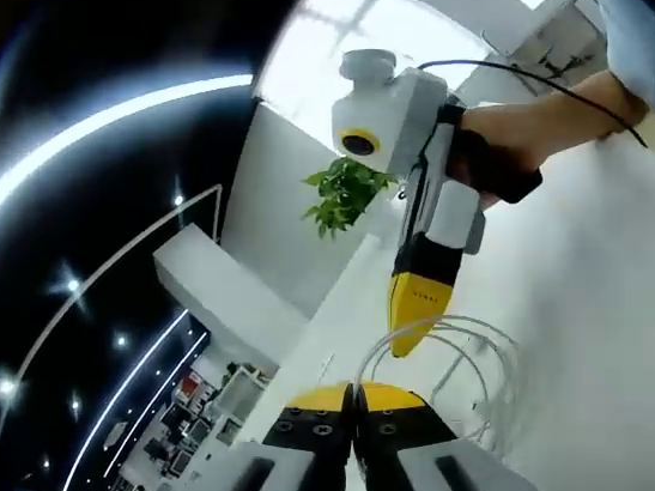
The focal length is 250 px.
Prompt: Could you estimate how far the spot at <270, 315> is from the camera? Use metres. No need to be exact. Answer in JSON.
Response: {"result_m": 2.57}

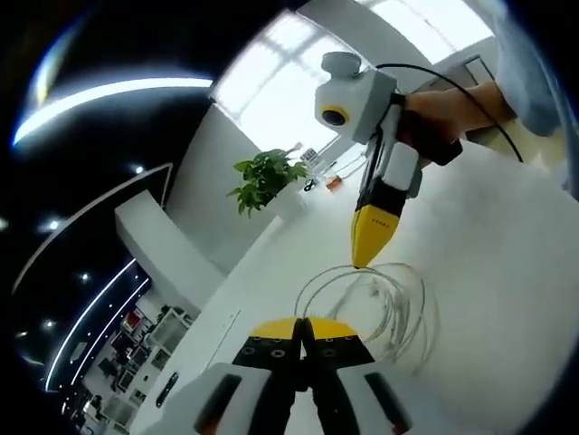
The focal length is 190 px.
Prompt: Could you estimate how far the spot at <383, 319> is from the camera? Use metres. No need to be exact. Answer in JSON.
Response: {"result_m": 0.13}

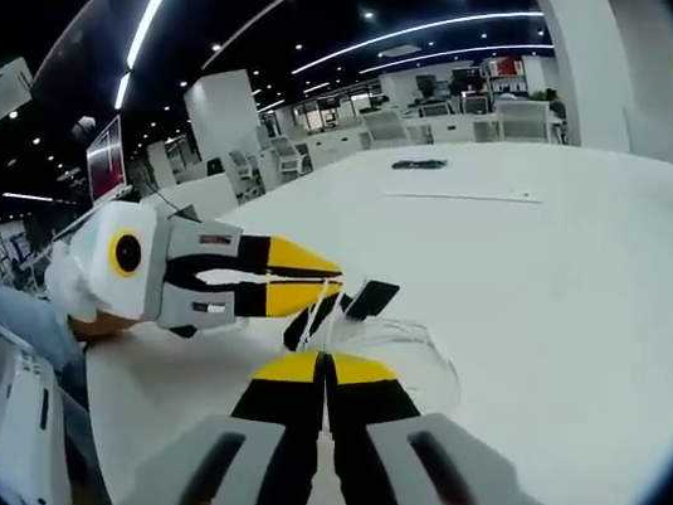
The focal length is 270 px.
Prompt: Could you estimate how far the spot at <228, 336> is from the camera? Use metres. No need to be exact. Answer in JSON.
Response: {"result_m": 0.22}

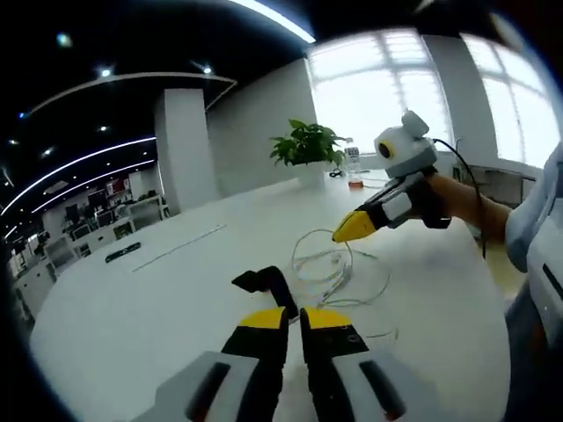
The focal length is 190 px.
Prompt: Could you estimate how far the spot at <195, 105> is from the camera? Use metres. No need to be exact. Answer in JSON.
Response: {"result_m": 2.10}

